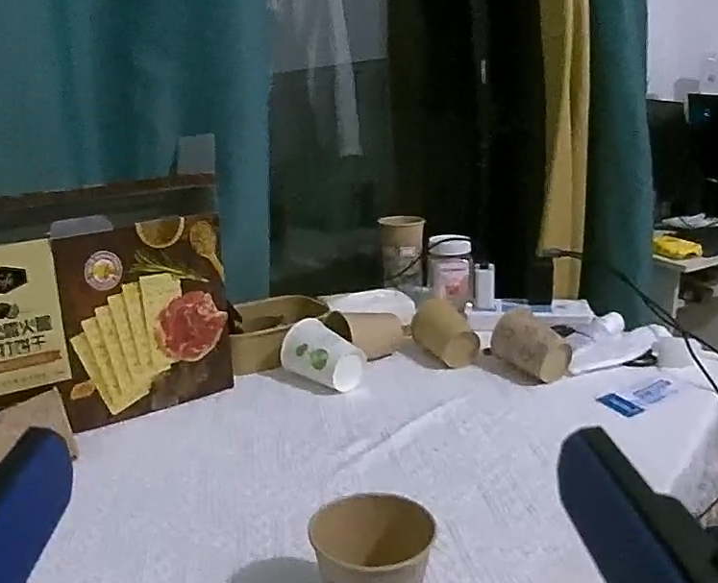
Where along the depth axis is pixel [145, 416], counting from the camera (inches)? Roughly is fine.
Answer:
25
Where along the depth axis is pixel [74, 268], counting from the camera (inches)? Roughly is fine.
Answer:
21
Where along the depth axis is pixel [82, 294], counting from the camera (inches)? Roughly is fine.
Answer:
22
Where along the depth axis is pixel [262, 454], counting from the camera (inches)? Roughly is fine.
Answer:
22
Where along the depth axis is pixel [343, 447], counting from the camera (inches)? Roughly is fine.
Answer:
22
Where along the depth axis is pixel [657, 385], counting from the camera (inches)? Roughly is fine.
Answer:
25
